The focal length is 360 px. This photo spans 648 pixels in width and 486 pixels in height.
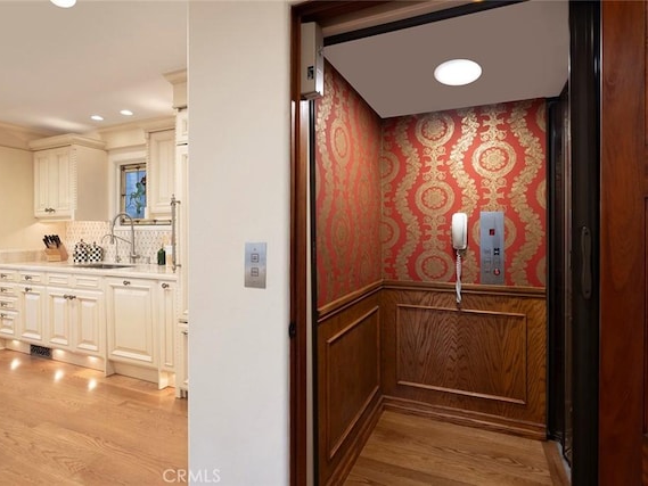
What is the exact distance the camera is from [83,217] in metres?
3.92

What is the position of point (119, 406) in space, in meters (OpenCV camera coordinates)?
(-1.49, 1.19, 2.66)

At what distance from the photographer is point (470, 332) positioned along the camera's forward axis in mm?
2367

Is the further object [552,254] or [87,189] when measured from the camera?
[87,189]

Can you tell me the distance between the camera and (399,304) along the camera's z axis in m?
2.57

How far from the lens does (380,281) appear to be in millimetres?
2579

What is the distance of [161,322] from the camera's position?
293 centimetres

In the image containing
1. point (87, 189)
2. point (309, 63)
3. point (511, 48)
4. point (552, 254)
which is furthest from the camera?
point (87, 189)

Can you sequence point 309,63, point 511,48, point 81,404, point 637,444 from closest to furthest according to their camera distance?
point 637,444 < point 309,63 < point 511,48 < point 81,404

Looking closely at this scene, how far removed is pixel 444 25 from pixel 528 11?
31cm

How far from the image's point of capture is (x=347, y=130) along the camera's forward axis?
2.04 metres

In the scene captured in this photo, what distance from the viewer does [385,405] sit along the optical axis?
101 inches

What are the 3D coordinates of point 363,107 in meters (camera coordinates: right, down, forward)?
(0.26, -0.87, 2.28)

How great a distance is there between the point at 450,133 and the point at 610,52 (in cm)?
157

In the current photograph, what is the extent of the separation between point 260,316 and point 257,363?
16 cm

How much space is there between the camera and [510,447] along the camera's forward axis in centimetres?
208

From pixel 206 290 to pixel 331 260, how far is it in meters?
0.70

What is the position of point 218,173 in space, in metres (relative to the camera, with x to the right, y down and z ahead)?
(-0.37, -0.24, 1.26)

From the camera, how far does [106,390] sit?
2950 mm

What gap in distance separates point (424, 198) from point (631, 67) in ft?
5.43

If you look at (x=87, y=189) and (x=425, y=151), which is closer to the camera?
(x=425, y=151)

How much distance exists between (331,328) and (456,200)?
1.28 metres

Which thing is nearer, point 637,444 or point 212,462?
point 637,444
